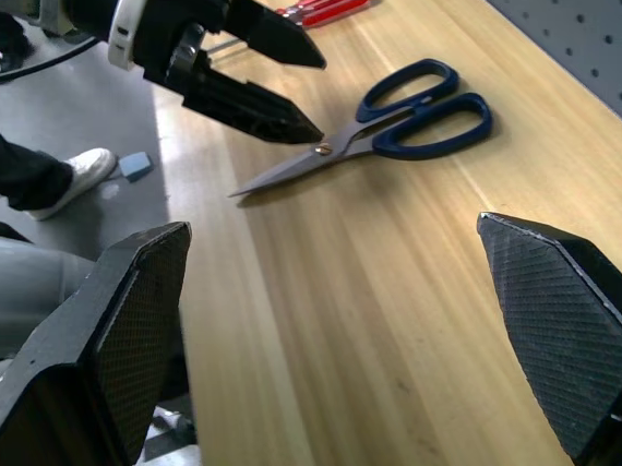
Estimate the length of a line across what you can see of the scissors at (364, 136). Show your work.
Real span ~ 16.3 cm
Edge pixels: (239, 188), (469, 93)
Span in the image = sqrt((469 - 239)**2 + (188 - 93)**2) = 249 px
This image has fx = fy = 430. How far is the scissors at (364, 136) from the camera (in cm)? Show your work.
Depth = focal length * real span / span in the image = 430 * 16.3 / 249 = 28.1 cm
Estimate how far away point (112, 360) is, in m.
0.06
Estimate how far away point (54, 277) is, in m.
0.38
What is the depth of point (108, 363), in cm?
6.3
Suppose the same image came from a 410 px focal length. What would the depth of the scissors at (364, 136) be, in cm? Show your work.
Depth = focal length * real span / span in the image = 410 * 16.3 / 249 = 26.8 cm
